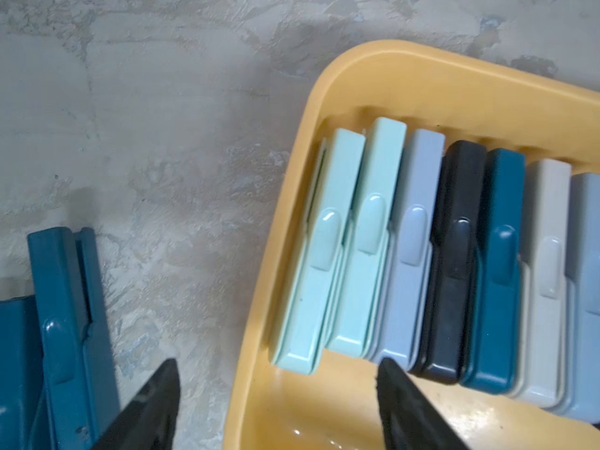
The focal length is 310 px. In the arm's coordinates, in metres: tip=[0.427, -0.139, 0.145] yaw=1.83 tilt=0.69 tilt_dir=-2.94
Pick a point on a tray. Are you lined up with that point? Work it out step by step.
Tray: pixel (302, 424)
Where the gripper would land if it went straight down: (278, 324)
Offset right in the picture ≈ 0.015 m
Offset up in the picture ≈ -0.059 m
Picture right, in the arm's axes = (cos(yaw), sin(yaw)) = (cos(1.83), sin(1.83)) = (-0.256, 0.967)
Picture up, in the arm's axes = (-sin(yaw), cos(yaw)) = (-0.967, -0.256)
Move = offset right × picture right + offset up × picture up = 0.015 × (-0.256, 0.967) + (-0.059) × (-0.967, -0.256) = (0.053, 0.030) m
Goal = tip + move = (0.427, -0.139) + (0.053, 0.030) = (0.480, -0.109) m
Length of the move = √(0.053² + 0.030²) = 0.061 m
Lined up (within 0.02 m)? 0.061 ≥ 0.02, so no
